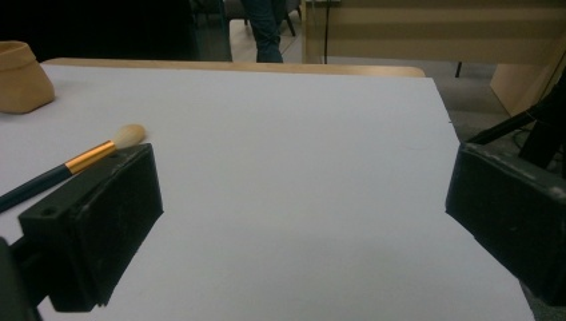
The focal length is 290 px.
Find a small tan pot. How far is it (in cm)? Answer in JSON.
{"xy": [26, 86], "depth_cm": 38.0}
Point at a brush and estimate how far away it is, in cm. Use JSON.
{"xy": [130, 135], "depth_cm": 30.5}
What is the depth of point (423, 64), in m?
2.26
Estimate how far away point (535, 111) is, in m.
1.09
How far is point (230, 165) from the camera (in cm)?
27.5
